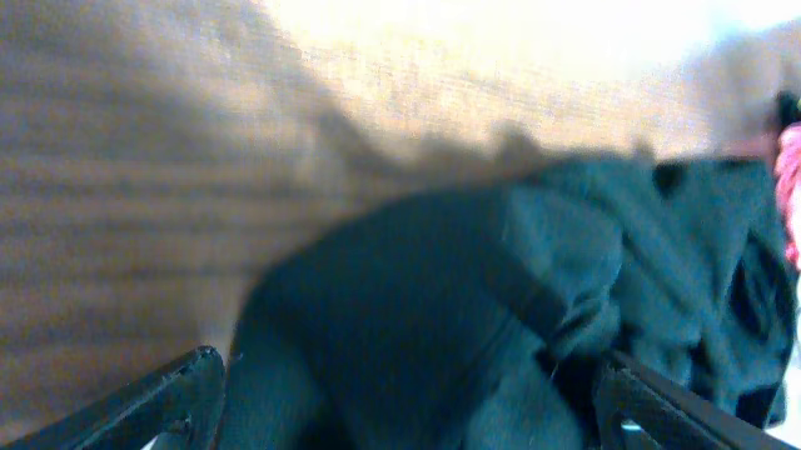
Prompt: How far must you still advance to be level with the black fabric at x=602, y=255? Tell me briefly.
Response: Looks like 5.3 centimetres.

Prompt: What side-to-side motion aligns the claw with the black fabric at x=602, y=255? Tell me briefly.
Response: Should be 7.1 centimetres to the right.

